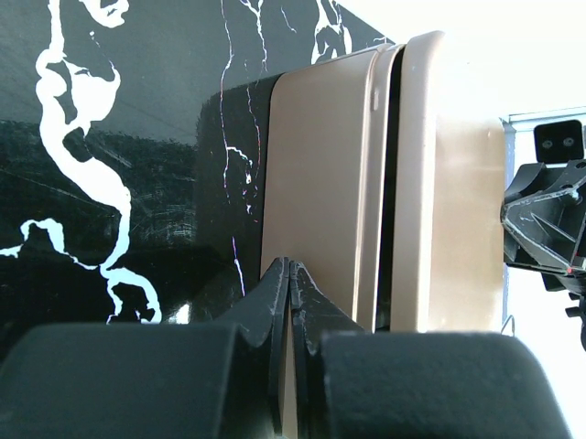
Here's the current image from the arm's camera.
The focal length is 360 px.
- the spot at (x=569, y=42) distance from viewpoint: 36.2cm
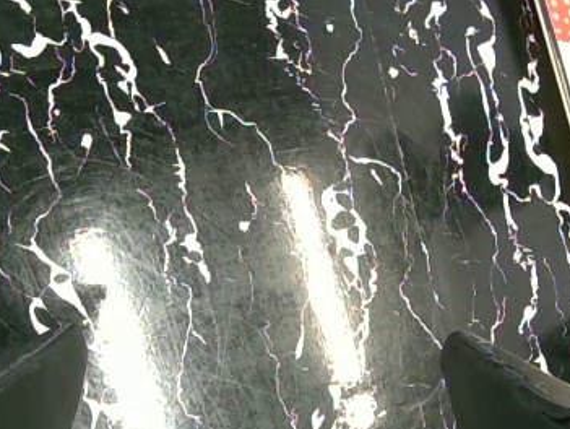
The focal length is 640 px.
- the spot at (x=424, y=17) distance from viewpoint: 40.5cm
